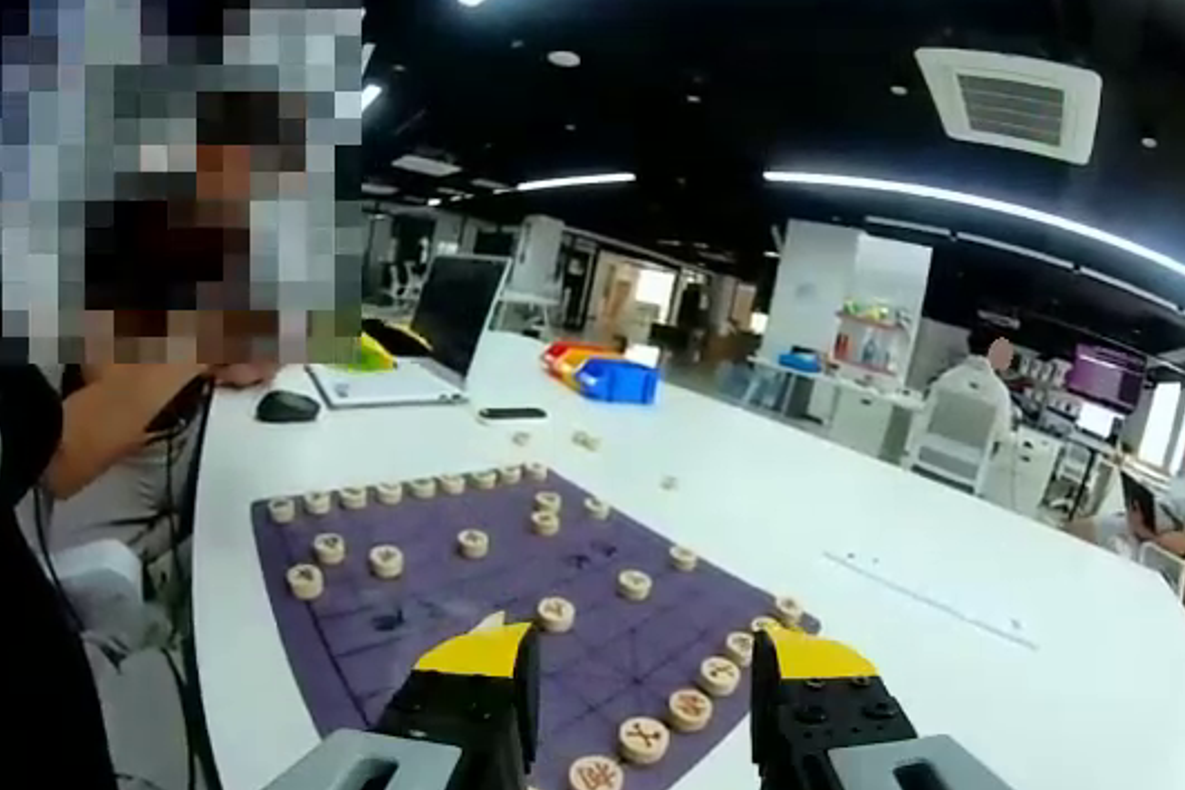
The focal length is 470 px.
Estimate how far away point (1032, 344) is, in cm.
411.1
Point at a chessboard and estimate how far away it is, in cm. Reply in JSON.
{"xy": [625, 654], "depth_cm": 29.3}
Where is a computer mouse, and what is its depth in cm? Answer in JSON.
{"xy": [280, 407], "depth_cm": 50.7}
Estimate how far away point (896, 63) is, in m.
1.698
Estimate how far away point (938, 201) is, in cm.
352.0
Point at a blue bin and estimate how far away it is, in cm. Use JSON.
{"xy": [605, 376], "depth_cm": 101.6}
